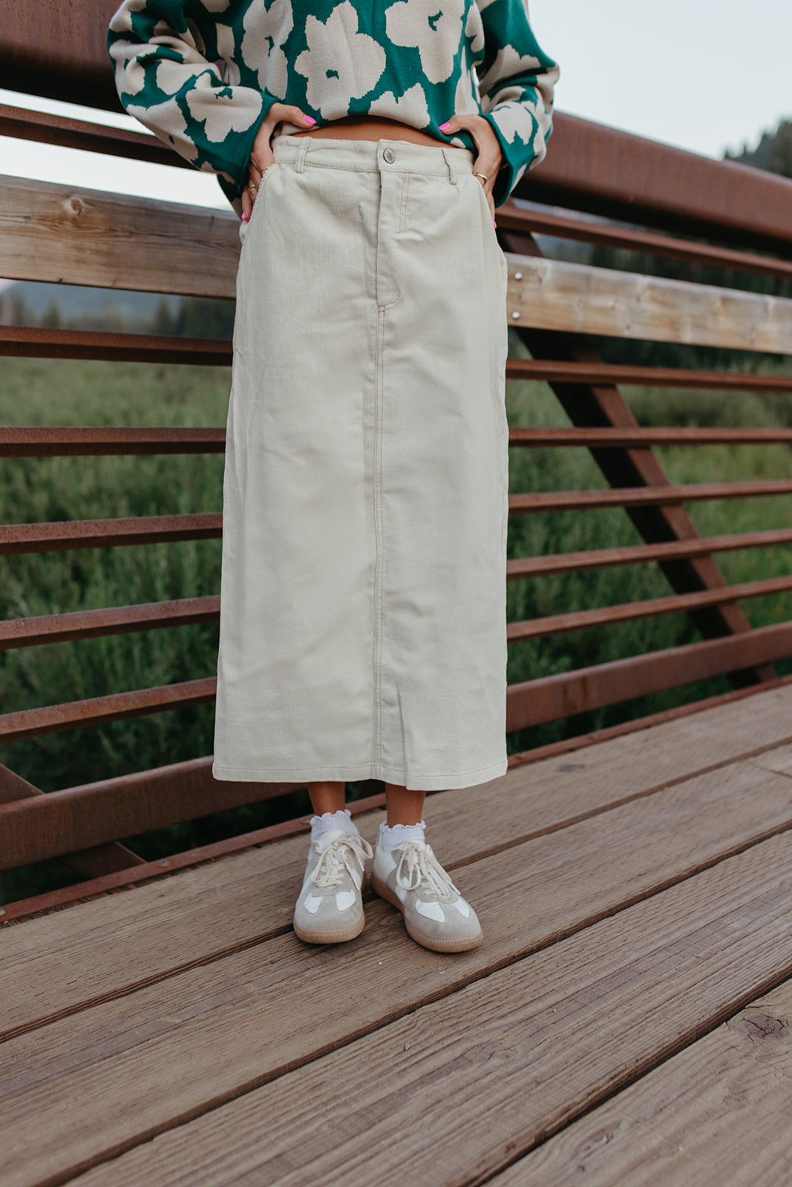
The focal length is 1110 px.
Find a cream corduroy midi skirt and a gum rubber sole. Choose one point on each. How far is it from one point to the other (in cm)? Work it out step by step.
Cream corduroy midi skirt: pixel (364, 476), depth ≈ 150.1 cm
Gum rubber sole: pixel (419, 935), depth ≈ 148.3 cm
Offset across the image ≈ 62.3 cm
Depth offset = 150.1 - 148.3 = 1.8 cm
Distance = √(offset across the image² + depth offset²) = √(62.3² + 1.8²) = 62.3 cm
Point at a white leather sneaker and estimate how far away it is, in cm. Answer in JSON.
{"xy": [332, 889], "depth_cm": 151.5}
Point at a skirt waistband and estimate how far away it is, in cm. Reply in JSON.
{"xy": [372, 156], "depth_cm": 145.1}
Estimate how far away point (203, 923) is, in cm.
155.6
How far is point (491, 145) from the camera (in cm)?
152.8
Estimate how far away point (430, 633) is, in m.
1.52
